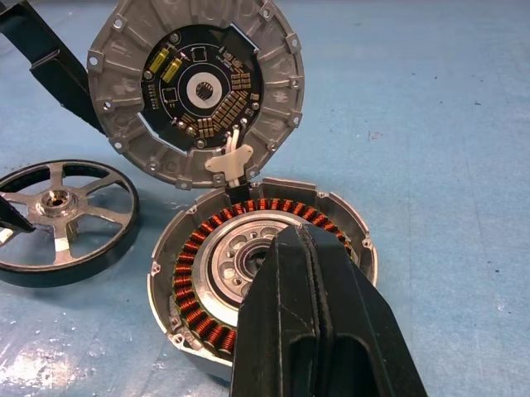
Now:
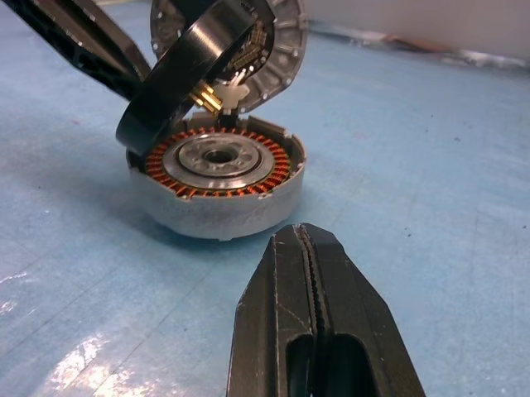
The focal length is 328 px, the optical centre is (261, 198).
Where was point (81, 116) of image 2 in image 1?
hidden
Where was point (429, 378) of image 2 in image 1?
out of view
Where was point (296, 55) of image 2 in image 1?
[295, 86]
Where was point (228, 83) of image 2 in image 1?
[223, 148]
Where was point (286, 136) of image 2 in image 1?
[320, 194]
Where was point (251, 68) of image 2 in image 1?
[243, 120]
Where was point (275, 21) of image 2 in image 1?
[256, 52]
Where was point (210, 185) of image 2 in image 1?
hidden
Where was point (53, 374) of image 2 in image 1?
out of view
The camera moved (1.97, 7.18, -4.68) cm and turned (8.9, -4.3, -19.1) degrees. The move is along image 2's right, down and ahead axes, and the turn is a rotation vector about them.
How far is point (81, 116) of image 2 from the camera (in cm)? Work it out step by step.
Match in image 1: hidden, so can't triangulate
Depth by eye ≈ 29.0 cm
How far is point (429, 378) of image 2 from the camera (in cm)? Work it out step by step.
Match in image 1: out of view, so can't triangulate
Depth by eye ≈ 13.0 cm
